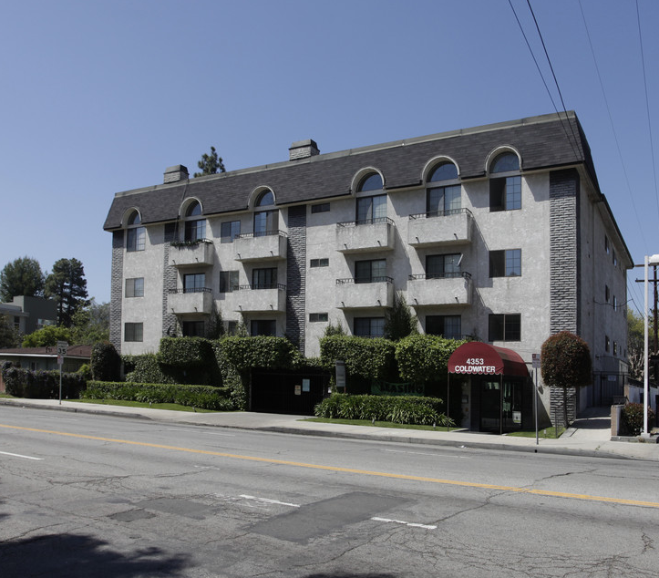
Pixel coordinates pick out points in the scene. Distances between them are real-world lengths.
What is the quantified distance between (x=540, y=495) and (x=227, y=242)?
2982cm

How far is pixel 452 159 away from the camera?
1173 inches

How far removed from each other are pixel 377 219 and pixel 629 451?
17.1 metres

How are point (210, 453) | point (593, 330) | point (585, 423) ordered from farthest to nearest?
point (593, 330) > point (585, 423) > point (210, 453)

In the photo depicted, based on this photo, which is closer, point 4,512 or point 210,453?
point 4,512

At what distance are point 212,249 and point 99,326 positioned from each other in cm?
4637

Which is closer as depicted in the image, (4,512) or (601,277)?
(4,512)

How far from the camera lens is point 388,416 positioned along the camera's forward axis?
26819mm

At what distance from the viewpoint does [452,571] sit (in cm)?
624

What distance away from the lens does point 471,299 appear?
95.0ft

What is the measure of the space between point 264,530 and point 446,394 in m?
21.8

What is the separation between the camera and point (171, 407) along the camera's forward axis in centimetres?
3292

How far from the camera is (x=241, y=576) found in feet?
20.0

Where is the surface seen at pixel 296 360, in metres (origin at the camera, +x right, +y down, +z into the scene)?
(-1.69, 3.69, 32.68)

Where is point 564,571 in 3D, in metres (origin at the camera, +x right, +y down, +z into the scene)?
(2.34, 2.81, 6.26)

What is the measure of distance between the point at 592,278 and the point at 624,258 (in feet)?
58.1

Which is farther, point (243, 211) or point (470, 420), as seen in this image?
point (243, 211)

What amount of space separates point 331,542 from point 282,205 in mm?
29062

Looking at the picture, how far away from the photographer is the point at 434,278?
29.8 m

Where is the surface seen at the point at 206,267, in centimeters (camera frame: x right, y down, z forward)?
(-742, -130, 3830)

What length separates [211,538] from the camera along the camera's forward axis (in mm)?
7451

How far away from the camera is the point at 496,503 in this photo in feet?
31.0

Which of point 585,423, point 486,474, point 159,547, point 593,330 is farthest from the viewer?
point 593,330
